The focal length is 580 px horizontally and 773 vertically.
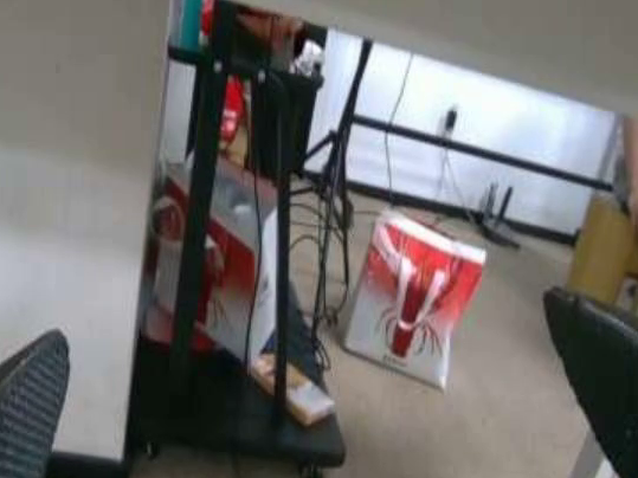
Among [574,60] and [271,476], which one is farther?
[271,476]

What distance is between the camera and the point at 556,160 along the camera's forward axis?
3.17 metres

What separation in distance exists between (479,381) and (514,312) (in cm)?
62.2

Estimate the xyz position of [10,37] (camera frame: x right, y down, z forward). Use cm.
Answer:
(-39.9, -19.6, 70.8)

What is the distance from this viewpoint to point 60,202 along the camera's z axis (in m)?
0.78

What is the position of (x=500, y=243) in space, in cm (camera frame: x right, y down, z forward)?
(91.4, 2.6, 303.1)

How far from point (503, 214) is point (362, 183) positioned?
30.49 inches

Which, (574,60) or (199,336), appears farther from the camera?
(199,336)

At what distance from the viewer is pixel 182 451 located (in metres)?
1.05

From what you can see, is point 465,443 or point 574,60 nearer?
point 574,60

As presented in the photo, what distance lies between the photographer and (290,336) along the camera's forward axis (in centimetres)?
134.2

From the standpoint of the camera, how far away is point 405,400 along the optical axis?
1.45 metres

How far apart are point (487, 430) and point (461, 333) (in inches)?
19.03

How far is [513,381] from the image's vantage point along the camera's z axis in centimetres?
172.8

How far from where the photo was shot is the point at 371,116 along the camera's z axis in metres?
2.91

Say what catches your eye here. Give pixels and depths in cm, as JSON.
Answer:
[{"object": "black cart", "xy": [243, 320], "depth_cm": 110.1}]

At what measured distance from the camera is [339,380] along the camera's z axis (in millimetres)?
1441

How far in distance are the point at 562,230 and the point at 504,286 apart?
1079 millimetres
